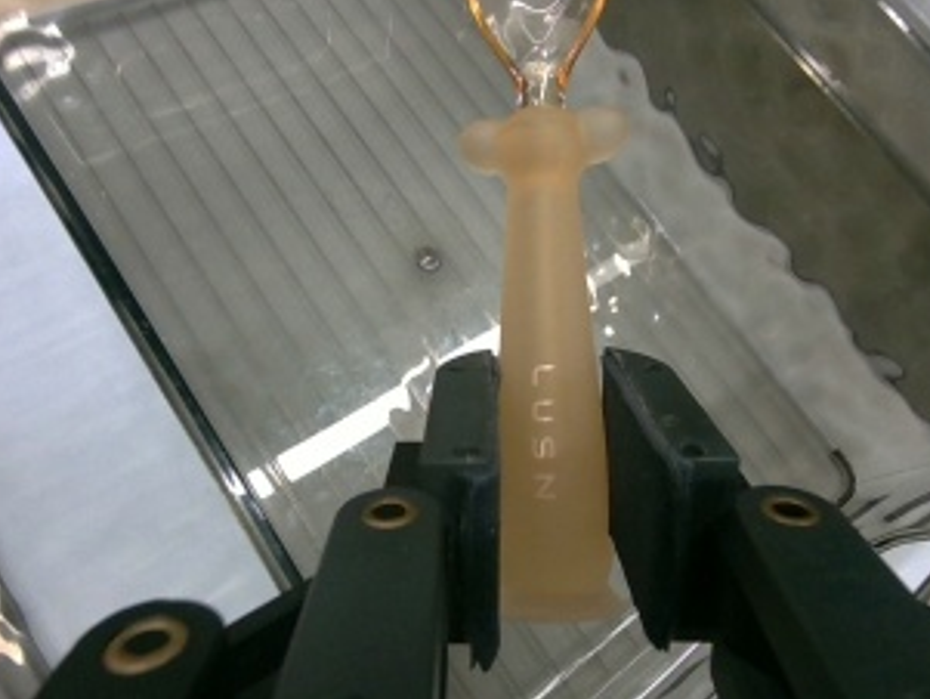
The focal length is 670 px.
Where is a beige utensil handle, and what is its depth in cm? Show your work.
Pixel: (545, 143)
Edges: (545, 109), (545, 620)
Apparent size = 620 - 109 = 511 px
Actual size ≈ 6.5 cm
Distance from the camera = focal length * actual size / apparent size = 670 * 6.5 / 511 = 8.5 cm
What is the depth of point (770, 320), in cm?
20.2
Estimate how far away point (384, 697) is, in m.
0.046
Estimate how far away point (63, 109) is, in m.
0.189
